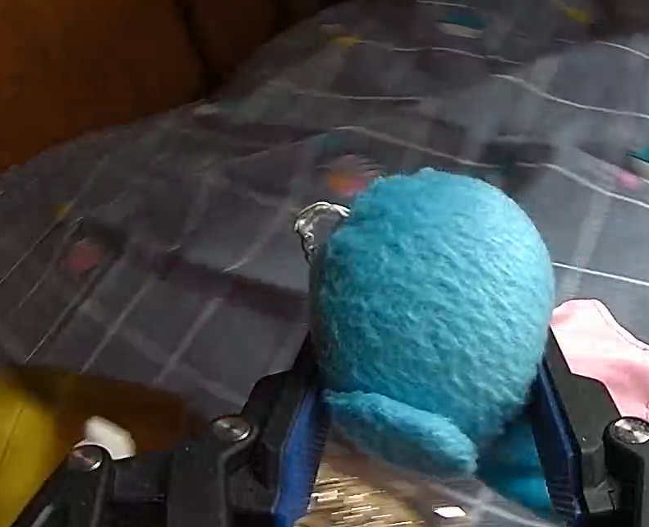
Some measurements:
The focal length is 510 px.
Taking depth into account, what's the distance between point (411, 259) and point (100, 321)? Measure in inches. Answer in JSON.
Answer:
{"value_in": 20}
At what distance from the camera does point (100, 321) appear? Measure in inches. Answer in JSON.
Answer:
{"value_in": 21}
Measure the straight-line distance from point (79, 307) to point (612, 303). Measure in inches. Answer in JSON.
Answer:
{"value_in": 22}
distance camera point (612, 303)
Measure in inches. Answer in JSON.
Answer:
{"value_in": 14}
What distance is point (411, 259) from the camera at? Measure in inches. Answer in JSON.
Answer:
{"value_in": 4}
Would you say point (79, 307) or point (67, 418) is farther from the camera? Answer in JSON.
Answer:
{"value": "point (79, 307)"}
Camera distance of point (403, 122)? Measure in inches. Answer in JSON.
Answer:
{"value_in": 20}
